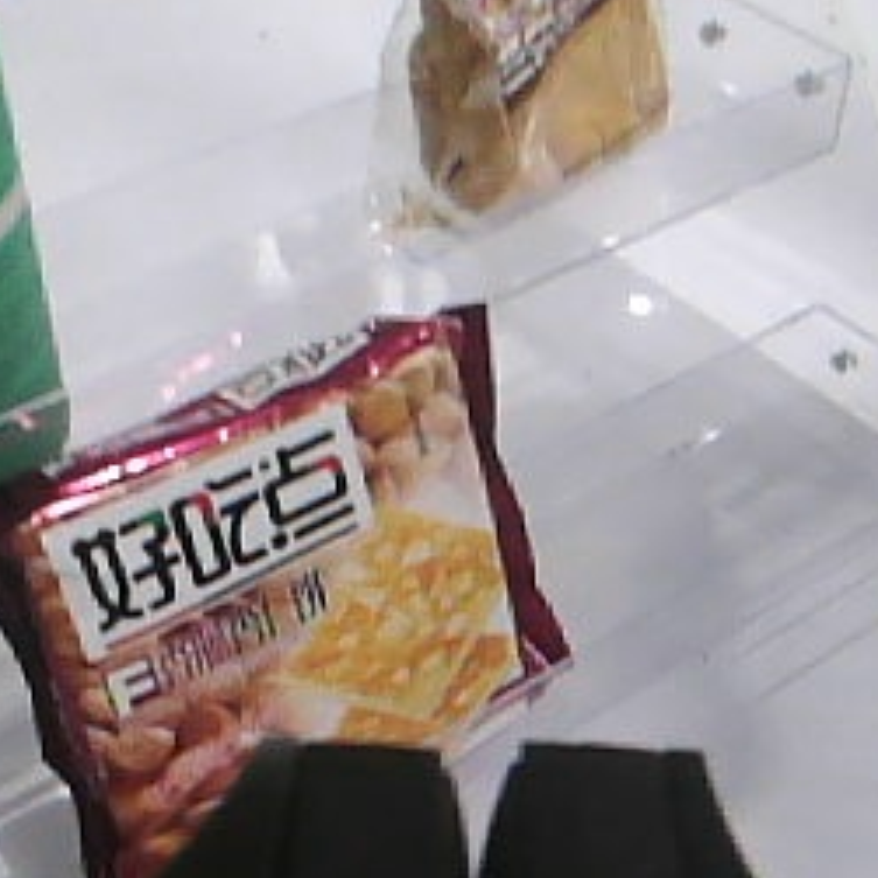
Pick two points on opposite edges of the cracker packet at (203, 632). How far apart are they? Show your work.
Real size ≈ 13.4 cm
Opposite edges: (34, 711), (507, 491)
Size in the image = sqrt((507 - 34)^2 + (711 - 491)^2) = 522 px
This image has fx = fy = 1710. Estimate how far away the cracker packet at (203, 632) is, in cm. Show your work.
Distance = focal length * real size / size in the image = 1710 * 13.4 / 522 = 43.9 cm
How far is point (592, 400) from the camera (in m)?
0.61
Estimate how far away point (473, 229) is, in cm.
49.1
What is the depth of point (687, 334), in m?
0.64
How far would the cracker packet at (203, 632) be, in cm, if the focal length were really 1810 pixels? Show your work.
Distance = focal length * real size / size in the image = 1810 * 13.4 / 522 = 46.5 cm
